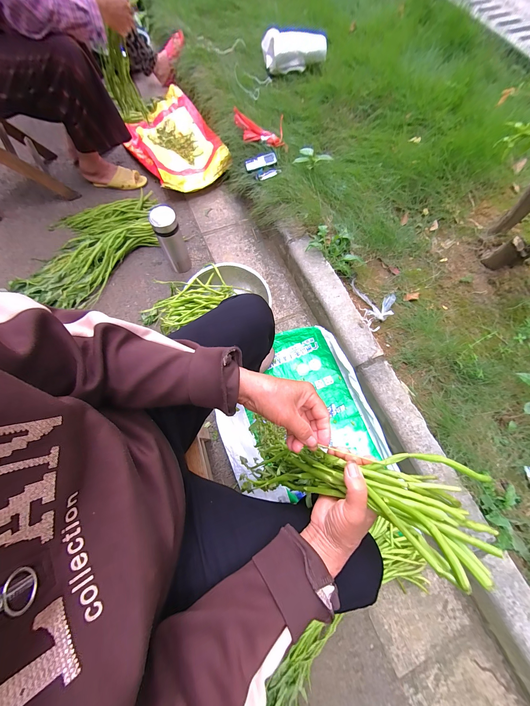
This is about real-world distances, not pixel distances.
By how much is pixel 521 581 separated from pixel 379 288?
2.916 ft

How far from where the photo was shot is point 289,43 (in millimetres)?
1170

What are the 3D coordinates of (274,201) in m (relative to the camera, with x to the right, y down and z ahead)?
(0.035, -0.566, 0.932)

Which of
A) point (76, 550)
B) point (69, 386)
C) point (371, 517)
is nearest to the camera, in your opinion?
point (76, 550)

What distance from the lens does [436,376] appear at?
2.695 feet

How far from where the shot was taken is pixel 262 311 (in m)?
0.460

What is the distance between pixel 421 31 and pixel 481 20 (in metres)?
0.341

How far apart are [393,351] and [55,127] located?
5.739ft

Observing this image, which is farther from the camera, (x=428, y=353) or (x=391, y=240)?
(x=391, y=240)

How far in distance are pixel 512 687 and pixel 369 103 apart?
2.099 m

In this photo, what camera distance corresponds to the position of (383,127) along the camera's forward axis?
1.137 metres

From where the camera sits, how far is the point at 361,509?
0.875 ft

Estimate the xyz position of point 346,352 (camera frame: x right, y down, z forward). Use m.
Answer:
(0.261, -0.001, 0.803)

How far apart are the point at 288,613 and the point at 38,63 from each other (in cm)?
135.0

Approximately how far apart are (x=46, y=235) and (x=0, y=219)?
21.6 cm

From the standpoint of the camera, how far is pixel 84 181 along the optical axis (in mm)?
1103

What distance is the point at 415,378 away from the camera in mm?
819

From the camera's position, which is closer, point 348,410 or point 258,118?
point 348,410

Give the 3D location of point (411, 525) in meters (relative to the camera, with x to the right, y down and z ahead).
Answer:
(0.143, 0.170, 0.245)

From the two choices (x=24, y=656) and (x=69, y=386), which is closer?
(x=24, y=656)

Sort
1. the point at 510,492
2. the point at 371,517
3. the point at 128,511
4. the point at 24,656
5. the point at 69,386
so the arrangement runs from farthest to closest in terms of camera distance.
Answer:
the point at 510,492 > the point at 371,517 > the point at 69,386 > the point at 128,511 > the point at 24,656

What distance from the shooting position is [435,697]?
2.093 feet

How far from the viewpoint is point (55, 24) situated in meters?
0.665
